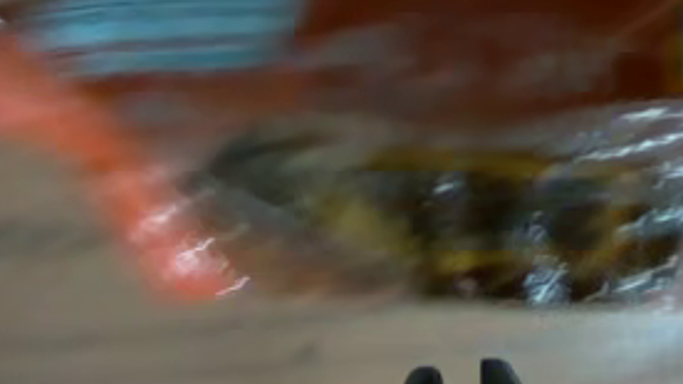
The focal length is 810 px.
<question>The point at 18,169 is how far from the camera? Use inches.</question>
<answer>4.6</answer>
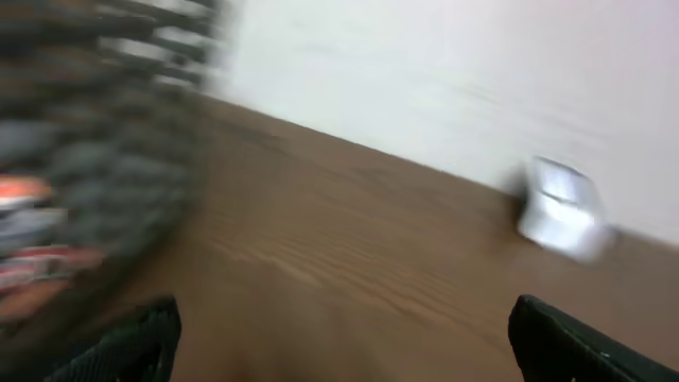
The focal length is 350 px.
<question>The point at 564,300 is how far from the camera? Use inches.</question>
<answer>15.4</answer>
